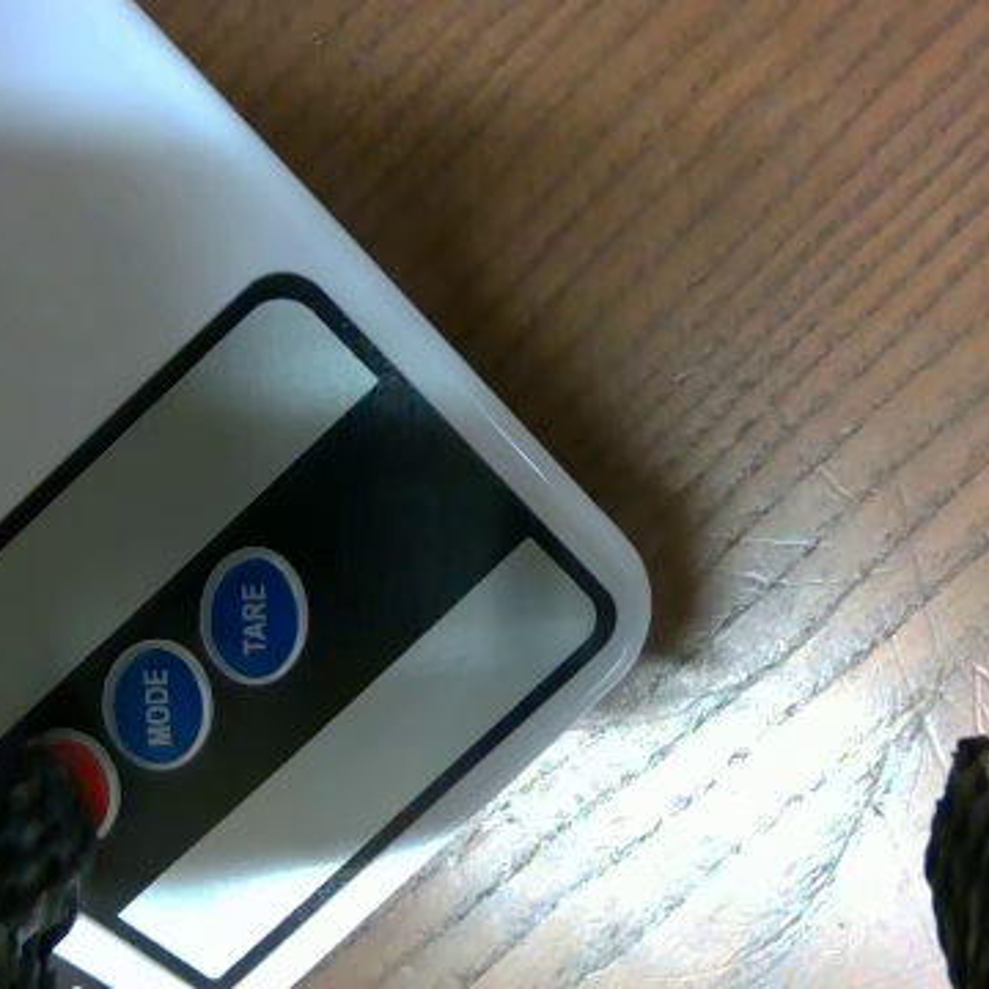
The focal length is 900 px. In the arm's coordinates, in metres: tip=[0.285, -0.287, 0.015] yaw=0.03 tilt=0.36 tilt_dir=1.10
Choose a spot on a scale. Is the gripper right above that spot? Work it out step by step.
Scale: at (122, 498)
Going straight down, the gripper lands at: (493, 765)
Error right in the image ≈ -0.038 m
Error up in the image ≈ 0.033 m
Image right, in the arm's axes = (cos(yaw), sin(yaw)) = (cos(0.03), sin(0.03)) = (1.000, 0.030)
Image up, in the arm's axes = (-sin(yaw), cos(yaw)) = (-0.030, 1.000)
Move = error right × image right + error up × image up = -0.038 × (1.000, 0.030) + 0.033 × (-0.030, 1.000) = (-0.039, 0.032) m
New position = tip + move = (0.285, -0.287) + (-0.039, 0.032) = (0.246, -0.255) m
Distance to move = √((-0.039)² + 0.032²) = 0.050 m
Lined up (within 0.02 m)? 0.050 ≥ 0.02, so no
